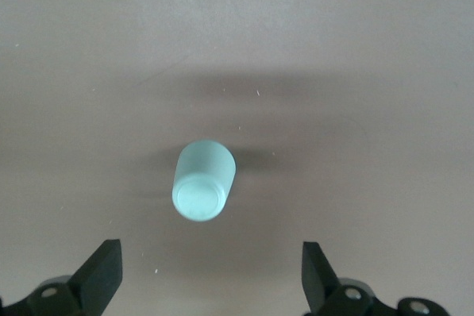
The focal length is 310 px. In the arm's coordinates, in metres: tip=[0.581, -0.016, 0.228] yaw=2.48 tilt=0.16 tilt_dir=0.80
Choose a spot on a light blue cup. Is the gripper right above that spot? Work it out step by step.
Light blue cup: pixel (206, 163)
Where the gripper would land: (227, 135)
Offset right in the picture ≈ -0.021 m
Offset up in the picture ≈ -0.015 m
Picture right, in the arm's axes = (cos(yaw), sin(yaw)) = (cos(2.48), sin(2.48)) = (-0.789, 0.614)
Picture up, in the arm's axes = (-sin(yaw), cos(yaw)) = (-0.614, -0.789)
Move = offset right × picture right + offset up × picture up = -0.021 × (-0.789, 0.614) + (-0.015) × (-0.614, -0.789) = (0.026, -0.001) m
Goal = tip + move = (0.581, -0.016) + (0.026, -0.001) = (0.607, -0.017) m
Distance to move = √(0.026² + (-0.001)²) = 0.026 m
Lined up (within 0.02 m)? 0.026 ≥ 0.02, so no
